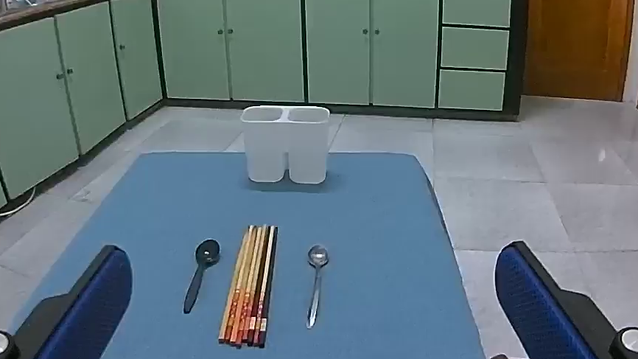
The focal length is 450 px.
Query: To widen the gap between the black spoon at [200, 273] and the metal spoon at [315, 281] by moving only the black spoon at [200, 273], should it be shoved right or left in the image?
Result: left
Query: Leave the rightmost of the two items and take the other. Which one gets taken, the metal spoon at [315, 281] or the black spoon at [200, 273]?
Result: the black spoon
